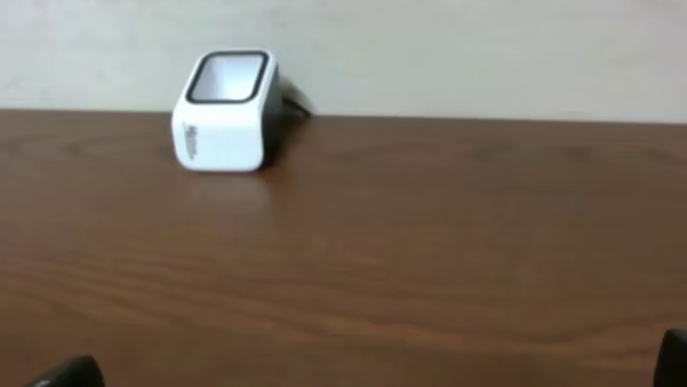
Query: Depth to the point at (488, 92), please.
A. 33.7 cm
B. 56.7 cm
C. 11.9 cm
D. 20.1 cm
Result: B. 56.7 cm
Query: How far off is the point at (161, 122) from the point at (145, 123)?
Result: 1.9 cm.
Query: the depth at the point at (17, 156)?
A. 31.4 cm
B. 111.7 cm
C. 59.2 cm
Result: C. 59.2 cm
